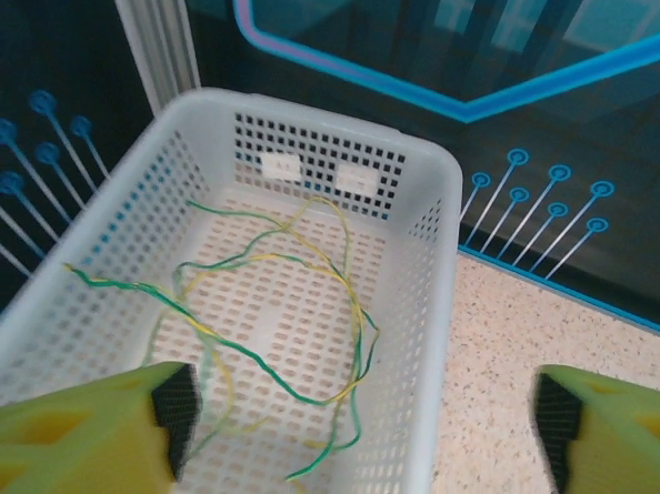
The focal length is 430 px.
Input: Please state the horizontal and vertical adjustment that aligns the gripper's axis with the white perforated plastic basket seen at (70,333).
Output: 20.0 centimetres to the left; 12.6 centimetres down
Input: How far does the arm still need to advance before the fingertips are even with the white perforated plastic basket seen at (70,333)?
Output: 15.8 centimetres
